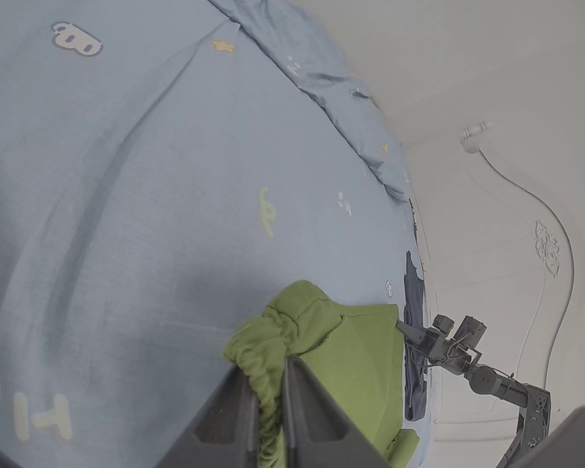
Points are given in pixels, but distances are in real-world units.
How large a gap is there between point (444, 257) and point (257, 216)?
990 millimetres

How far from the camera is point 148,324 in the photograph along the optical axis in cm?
10.8

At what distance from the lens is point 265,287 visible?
191 millimetres

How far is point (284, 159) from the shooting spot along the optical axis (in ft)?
0.90

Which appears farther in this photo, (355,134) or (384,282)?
(355,134)

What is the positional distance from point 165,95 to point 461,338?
0.59 m

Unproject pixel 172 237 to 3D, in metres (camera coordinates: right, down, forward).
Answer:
(-0.078, 0.002, 0.136)

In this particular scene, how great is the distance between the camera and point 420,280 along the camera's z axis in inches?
30.45

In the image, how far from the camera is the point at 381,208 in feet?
1.98

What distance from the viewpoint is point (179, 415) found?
0.337 feet

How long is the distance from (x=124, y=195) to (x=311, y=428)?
14.9cm

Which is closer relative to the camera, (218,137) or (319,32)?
(218,137)

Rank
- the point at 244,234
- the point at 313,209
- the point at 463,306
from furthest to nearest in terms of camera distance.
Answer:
the point at 463,306
the point at 313,209
the point at 244,234

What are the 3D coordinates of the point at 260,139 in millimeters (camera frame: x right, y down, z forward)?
(-35, -108, 246)

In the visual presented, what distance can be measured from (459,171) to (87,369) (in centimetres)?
135.7

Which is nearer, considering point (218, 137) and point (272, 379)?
point (272, 379)

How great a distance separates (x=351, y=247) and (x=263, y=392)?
0.31 meters

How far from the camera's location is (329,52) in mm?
478

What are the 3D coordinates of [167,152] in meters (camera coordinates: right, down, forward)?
(-0.091, -0.061, 0.147)

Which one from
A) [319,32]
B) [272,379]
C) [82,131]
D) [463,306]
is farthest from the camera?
[463,306]

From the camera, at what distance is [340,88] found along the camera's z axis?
46.9 centimetres

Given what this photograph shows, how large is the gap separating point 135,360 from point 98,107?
16.4cm

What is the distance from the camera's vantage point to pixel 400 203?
84.0cm
